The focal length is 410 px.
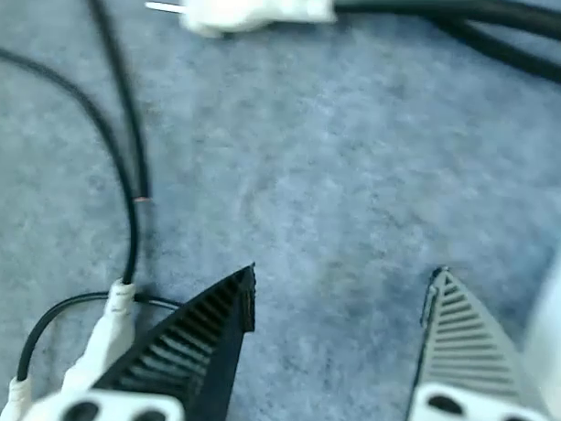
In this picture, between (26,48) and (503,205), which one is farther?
(26,48)

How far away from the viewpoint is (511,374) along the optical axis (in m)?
0.081

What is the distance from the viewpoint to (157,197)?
15.5 centimetres

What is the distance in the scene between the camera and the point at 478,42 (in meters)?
0.097

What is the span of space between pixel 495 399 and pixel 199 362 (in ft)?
0.190

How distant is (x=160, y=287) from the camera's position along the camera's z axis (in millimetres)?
174

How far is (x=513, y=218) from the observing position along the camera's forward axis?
0.108 m

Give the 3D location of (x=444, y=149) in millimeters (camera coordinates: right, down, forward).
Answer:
(43, -16, 109)

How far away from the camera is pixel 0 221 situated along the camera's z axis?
203 millimetres

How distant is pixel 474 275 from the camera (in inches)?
4.63

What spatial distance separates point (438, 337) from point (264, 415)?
0.112 metres

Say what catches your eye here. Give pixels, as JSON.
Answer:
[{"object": "white two-prong plug", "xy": [253, 5]}]

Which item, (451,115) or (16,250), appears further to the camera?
(16,250)

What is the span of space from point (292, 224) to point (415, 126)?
0.161ft

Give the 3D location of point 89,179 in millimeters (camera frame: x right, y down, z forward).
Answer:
(-77, -12, 167)

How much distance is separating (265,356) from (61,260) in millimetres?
108

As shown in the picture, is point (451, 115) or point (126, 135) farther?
point (126, 135)

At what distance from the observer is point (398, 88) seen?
0.355 ft
